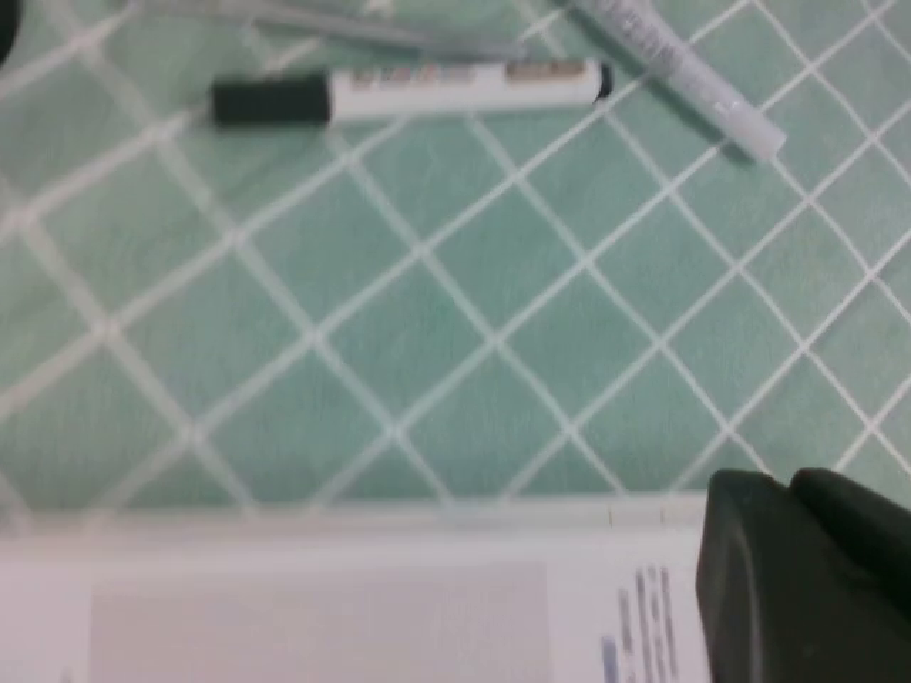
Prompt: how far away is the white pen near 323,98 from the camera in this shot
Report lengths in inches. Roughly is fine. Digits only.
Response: 11

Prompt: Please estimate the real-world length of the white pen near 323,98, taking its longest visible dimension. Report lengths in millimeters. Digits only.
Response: 136

